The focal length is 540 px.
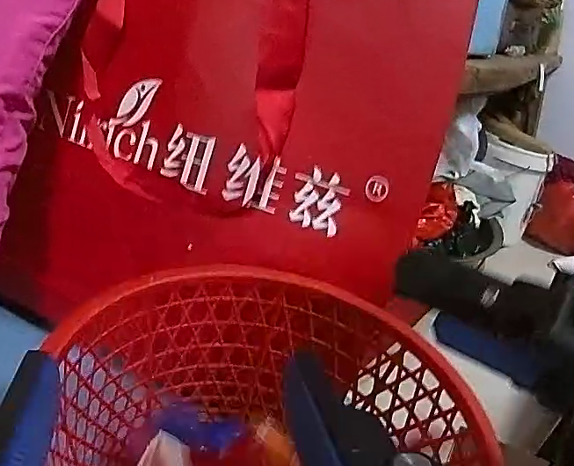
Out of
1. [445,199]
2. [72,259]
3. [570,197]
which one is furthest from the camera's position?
[570,197]

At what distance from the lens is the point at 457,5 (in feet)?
0.914

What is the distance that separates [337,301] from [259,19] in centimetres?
17.8

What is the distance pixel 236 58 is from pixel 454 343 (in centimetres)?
20.8

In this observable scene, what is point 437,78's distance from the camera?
0.968 feet

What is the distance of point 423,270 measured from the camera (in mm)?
179

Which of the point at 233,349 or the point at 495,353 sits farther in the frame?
the point at 233,349

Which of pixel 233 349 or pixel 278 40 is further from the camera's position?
pixel 233 349

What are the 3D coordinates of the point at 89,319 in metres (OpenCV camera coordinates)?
(-0.098, 0.044, 0.254)

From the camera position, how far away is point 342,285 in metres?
0.341

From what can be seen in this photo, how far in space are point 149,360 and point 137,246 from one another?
9.3cm

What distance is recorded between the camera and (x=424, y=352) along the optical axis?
0.312 meters

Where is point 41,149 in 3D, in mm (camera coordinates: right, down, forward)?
(-190, -67, 388)

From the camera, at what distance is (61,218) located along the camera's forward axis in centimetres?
39.0

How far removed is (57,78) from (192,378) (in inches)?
9.50

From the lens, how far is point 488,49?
1143mm

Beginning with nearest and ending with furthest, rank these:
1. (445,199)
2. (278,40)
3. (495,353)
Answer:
(495,353)
(278,40)
(445,199)

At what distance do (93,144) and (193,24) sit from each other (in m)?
0.116

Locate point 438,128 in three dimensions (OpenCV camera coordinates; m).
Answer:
(0.090, -0.059, 0.304)

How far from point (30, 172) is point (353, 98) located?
26.0cm

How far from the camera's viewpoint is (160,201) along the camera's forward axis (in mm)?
356

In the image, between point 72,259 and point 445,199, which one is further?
point 445,199

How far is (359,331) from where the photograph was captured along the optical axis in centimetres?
33.3
